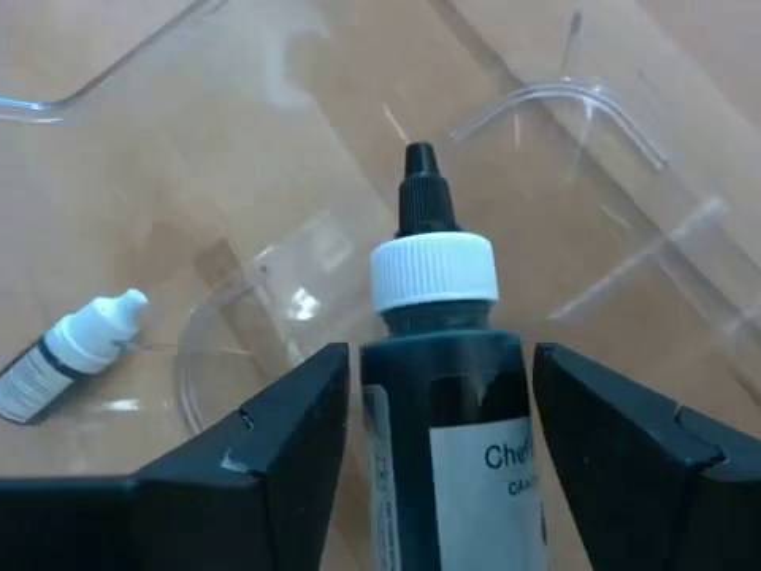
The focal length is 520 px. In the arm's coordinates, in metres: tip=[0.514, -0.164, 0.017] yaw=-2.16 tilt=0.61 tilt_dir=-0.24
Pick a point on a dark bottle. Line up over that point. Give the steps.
Dark bottle: at (457, 509)
Spot straight below the gripper: (454, 372)
Gap right in the image ≈ 0.003 m
Gap up in the image ≈ -0.022 m
Image right, in the arm's axes = (cos(yaw), sin(yaw)) = (cos(-2.16), sin(-2.16)) = (-0.556, -0.831)
Image up, in the arm's axes = (-sin(yaw), cos(yaw)) = (0.831, -0.556)
Move = gap right × image right + gap up × image up = 0.003 × (-0.556, -0.831) + (-0.022) × (0.831, -0.556) = (-0.020, 0.010) m
New position = tip + move = (0.514, -0.164) + (-0.020, 0.010) = (0.494, -0.154) m
Distance to move = √((-0.020)² + 0.010²) = 0.022 m
Lined up already (within 0.02 m)? 0.022 ≥ 0.02, so no
